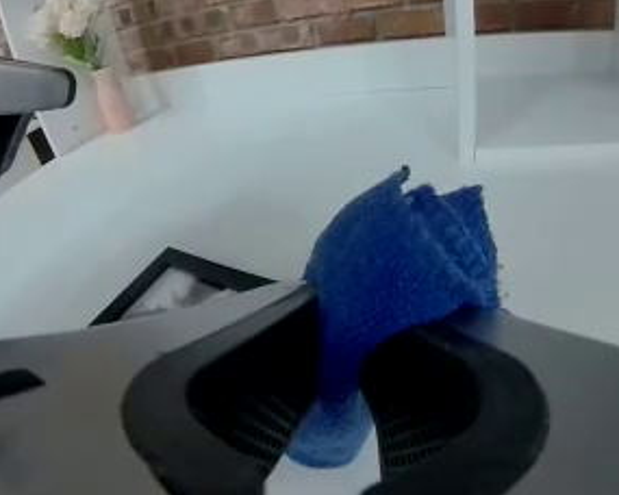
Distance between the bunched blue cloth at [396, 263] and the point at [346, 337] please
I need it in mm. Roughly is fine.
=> 25mm.
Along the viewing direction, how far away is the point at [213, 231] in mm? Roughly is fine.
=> 309mm.
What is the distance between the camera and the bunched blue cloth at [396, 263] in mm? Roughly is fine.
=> 81mm.
